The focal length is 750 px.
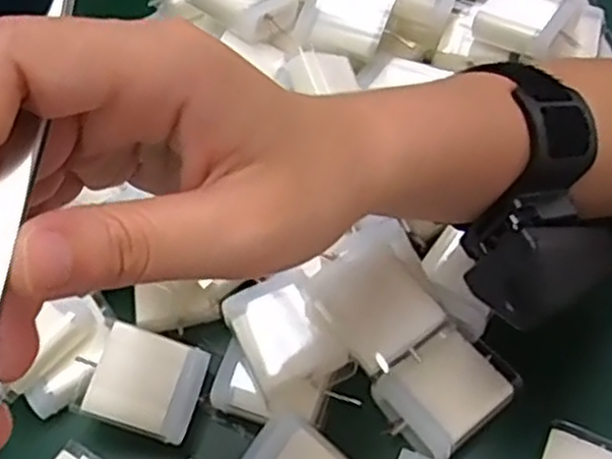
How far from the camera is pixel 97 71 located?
15.5 centimetres

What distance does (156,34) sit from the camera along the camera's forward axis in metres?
0.164

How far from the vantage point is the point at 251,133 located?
180 mm

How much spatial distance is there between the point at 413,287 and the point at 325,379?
5.4cm

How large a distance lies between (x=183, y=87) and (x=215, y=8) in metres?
0.256

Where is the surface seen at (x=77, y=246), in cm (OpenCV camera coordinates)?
(-4.9, 0.3, 15.8)

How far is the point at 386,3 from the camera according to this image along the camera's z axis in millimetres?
417

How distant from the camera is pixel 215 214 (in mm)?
174

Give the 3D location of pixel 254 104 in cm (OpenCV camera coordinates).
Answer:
(-1.3, -3.1, 18.0)

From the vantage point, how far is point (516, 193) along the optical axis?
28.6 cm

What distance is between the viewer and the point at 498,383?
1.087 feet

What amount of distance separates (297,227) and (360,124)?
5.0 centimetres

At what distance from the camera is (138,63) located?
0.526 feet

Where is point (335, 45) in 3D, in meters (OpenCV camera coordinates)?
(0.016, -0.103, 0.413)

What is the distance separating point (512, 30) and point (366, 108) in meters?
0.215

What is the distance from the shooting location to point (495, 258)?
28.4cm
